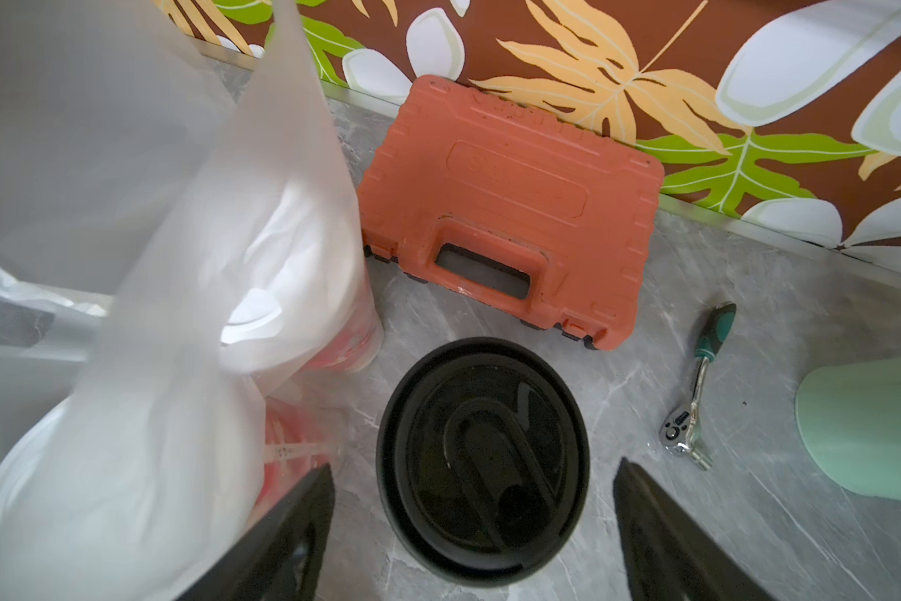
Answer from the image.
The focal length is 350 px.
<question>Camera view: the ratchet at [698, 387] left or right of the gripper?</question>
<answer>Right.</answer>
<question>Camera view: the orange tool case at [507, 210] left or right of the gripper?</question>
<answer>Right.</answer>
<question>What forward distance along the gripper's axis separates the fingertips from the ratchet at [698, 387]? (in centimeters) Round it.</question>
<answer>Approx. 18 cm.</answer>
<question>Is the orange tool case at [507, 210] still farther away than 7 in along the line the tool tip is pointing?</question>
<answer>Yes.</answer>
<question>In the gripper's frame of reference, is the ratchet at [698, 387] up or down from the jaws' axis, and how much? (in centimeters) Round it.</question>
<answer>Down by 13 cm.</answer>
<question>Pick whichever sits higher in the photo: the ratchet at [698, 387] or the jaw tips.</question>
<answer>The ratchet at [698, 387].</answer>
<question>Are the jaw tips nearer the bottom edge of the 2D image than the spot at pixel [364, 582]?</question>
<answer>No.</answer>
